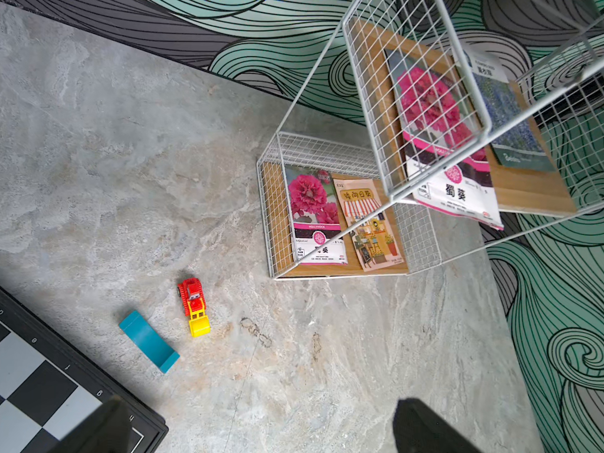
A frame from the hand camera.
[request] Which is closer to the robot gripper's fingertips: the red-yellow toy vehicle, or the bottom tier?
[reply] The red-yellow toy vehicle
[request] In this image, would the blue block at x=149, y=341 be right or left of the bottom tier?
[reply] Left
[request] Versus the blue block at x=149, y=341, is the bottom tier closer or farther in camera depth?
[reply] Farther
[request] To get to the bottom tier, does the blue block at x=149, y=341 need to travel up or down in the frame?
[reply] Up
